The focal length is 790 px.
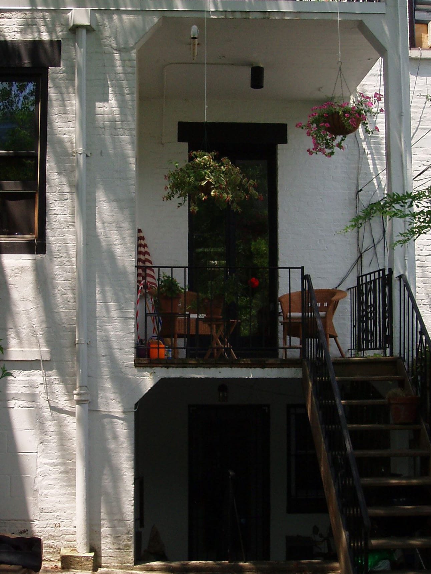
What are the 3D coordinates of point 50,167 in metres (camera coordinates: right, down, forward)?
(-1.75, -1.27, 8.28)

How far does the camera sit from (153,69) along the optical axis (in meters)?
9.57

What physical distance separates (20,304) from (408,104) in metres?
4.68

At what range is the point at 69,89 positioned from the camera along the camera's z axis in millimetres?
8384

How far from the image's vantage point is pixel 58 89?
8373mm

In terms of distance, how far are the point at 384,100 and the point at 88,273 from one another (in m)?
3.97

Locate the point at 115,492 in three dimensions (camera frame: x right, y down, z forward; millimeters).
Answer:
(-1010, 2072, 7914)

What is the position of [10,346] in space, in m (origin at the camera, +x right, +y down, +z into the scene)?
(-2.12, 0.62, 8.07)

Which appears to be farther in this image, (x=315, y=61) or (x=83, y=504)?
(x=315, y=61)

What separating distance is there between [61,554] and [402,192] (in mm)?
5089

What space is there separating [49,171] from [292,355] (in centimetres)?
387

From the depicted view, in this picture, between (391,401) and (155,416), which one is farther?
(155,416)

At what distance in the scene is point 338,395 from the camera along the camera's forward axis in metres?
6.81

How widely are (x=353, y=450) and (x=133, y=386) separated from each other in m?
2.37

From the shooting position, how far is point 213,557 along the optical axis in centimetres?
1039

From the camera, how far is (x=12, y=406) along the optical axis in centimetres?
798

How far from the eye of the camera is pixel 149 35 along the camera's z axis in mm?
8529

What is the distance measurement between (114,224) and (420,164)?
4.48 meters

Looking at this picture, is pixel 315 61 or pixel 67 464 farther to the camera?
pixel 315 61

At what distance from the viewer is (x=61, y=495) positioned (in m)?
7.89

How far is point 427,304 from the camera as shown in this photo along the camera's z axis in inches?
404
